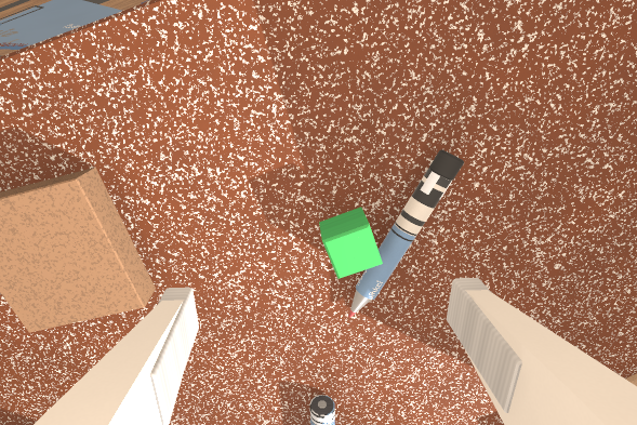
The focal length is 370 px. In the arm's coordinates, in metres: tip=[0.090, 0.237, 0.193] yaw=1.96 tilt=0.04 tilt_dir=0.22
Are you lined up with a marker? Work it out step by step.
Marker: pixel (408, 226)
Where the gripper would land: (309, 197)
Offset right in the image ≈ 0.062 m
Offset up in the image ≈ -0.016 m
Image right, in the arm's axes = (cos(yaw), sin(yaw)) = (cos(1.96), sin(1.96)) = (-0.379, 0.925)
Image up, in the arm's axes = (-sin(yaw), cos(yaw)) = (-0.925, -0.379)
Move = offset right · image right + offset up · image up = 0.062 · (-0.379, 0.925) + (-0.016) · (-0.925, -0.379) = (-0.009, 0.063) m
New position = tip + move = (0.090, 0.237) + (-0.009, 0.063) = (0.081, 0.300) m
Length of the move = √((-0.009)² + 0.063²) = 0.064 m
Lined up (within 0.02 m)? 0.064 ≥ 0.02, so no
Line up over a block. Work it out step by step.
Block: pixel (349, 242)
Where the gripper would land: (309, 197)
Offset right in the image ≈ 0.022 m
Offset up in the image ≈ -0.019 m
Image right, in the arm's axes = (cos(yaw), sin(yaw)) = (cos(1.96), sin(1.96)) = (-0.379, 0.925)
Image up, in the arm's axes = (-sin(yaw), cos(yaw)) = (-0.925, -0.379)
Move = offset right · image right + offset up · image up = 0.022 · (-0.379, 0.925) + (-0.019) · (-0.925, -0.379) = (0.009, 0.028) m
New position = tip + move = (0.090, 0.237) + (0.009, 0.028) = (0.099, 0.265) m
Length of the move = √(0.009² + 0.028²) = 0.029 m
Lined up before the move (within 0.02 m)? 0.029 ≥ 0.02, so no
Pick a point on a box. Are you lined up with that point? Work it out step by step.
Box: pixel (55, 250)
Where the gripper would land: (309, 197)
Offset right in the image ≈ -0.159 m
Offset up in the image ≈ -0.020 m
Image right, in the arm's axes = (cos(yaw), sin(yaw)) = (cos(1.96), sin(1.96)) = (-0.379, 0.925)
Image up, in the arm's axes = (-sin(yaw), cos(yaw)) = (-0.925, -0.379)
Move = offset right · image right + offset up · image up = -0.159 · (-0.379, 0.925) + (-0.020) · (-0.925, -0.379) = (0.079, -0.139) m
New position = tip + move = (0.090, 0.237) + (0.079, -0.139) = (0.169, 0.098) m
Length of the move = √(0.079² + (-0.139)²) = 0.160 m
Lined up (within 0.02 m)? 0.160 ≥ 0.02, so no
